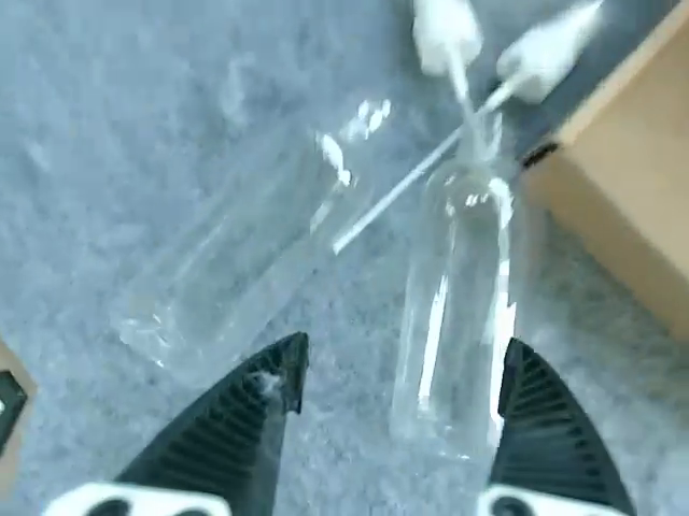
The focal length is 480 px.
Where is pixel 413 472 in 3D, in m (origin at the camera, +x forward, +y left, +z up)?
(0.174, -0.020, -0.077)

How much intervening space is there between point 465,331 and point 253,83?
0.124 metres

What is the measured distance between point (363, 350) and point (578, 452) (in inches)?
3.92

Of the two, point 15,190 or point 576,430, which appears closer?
point 576,430

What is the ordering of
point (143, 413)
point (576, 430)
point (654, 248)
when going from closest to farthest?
point (576, 430) → point (654, 248) → point (143, 413)

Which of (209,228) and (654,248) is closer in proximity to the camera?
(654,248)

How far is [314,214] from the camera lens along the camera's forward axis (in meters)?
0.182

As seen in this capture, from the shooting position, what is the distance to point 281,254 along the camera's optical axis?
7.10 inches

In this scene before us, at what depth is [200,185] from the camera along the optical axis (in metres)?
0.182

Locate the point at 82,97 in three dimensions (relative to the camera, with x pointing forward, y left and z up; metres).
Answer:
(0.185, 0.104, 0.061)

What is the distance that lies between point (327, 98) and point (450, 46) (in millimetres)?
49

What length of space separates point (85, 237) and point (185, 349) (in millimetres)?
56

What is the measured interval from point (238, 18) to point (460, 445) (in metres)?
0.182

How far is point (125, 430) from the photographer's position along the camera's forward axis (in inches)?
6.81

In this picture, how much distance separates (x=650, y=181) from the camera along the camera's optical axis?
0.610ft

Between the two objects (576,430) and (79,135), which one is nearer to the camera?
(576,430)

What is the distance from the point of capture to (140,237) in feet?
0.589

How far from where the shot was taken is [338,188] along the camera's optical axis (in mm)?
183

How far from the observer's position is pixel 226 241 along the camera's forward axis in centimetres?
18.0

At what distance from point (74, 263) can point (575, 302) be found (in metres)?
0.185

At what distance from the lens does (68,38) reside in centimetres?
18.7

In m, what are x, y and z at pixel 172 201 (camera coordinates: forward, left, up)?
(0.181, 0.069, 0.021)

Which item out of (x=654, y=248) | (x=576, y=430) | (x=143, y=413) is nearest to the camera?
(x=576, y=430)
